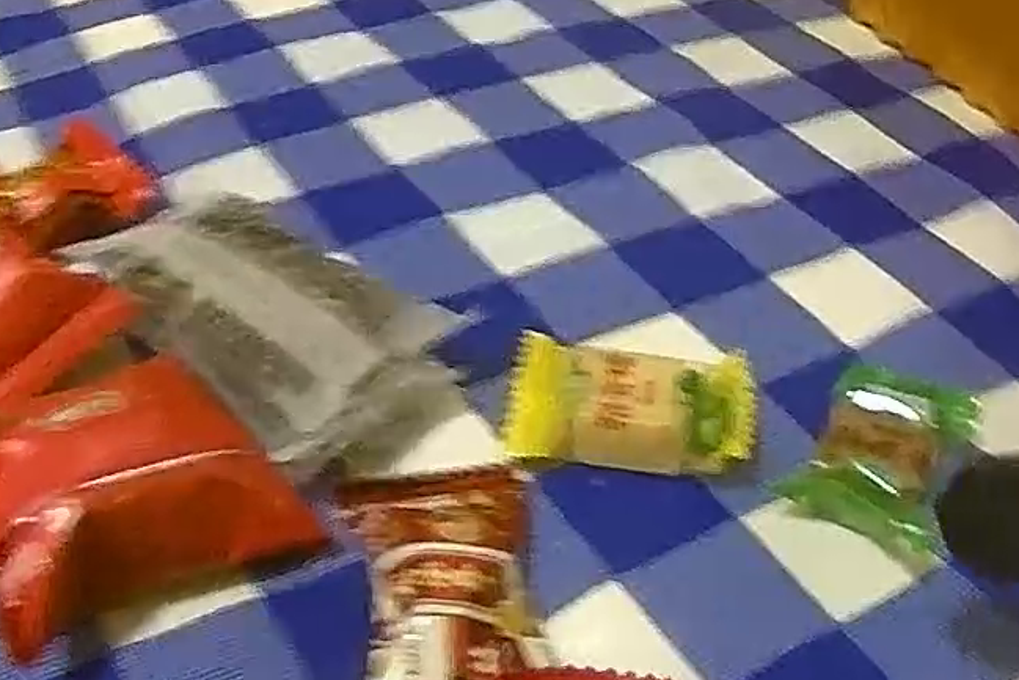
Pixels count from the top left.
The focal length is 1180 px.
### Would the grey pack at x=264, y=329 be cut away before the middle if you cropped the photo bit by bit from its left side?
yes

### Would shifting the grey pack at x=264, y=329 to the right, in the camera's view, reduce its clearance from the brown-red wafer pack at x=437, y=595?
yes

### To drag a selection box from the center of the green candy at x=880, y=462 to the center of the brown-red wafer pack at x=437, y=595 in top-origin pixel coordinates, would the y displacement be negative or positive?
positive

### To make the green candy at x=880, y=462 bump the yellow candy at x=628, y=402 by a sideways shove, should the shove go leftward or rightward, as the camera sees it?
leftward

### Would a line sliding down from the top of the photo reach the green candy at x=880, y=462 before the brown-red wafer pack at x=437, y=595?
yes

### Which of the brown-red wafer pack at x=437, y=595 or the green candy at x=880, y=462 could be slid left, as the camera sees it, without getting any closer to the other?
the brown-red wafer pack

